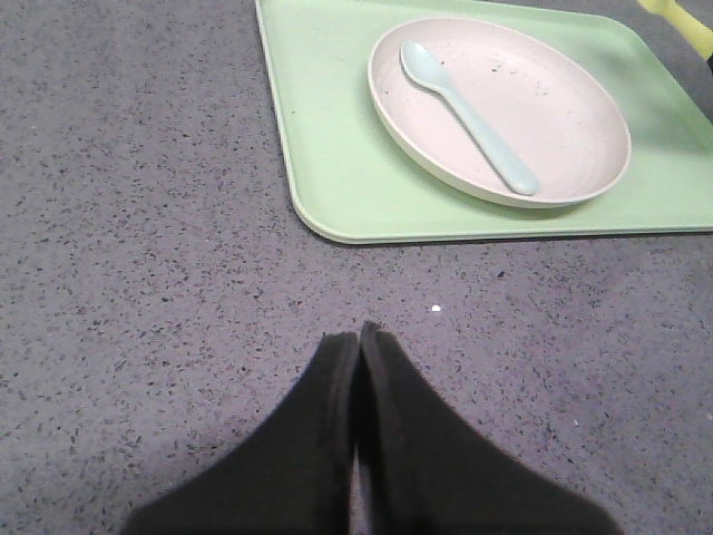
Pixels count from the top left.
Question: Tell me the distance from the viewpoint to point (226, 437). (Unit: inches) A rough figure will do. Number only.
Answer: 10

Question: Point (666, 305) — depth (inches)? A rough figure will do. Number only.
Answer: 14

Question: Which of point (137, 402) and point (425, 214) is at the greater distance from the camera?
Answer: point (425, 214)

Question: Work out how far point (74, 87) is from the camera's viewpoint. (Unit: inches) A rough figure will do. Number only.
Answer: 14

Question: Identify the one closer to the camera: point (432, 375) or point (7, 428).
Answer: point (7, 428)

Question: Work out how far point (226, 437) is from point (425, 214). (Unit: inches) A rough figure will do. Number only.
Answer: 7

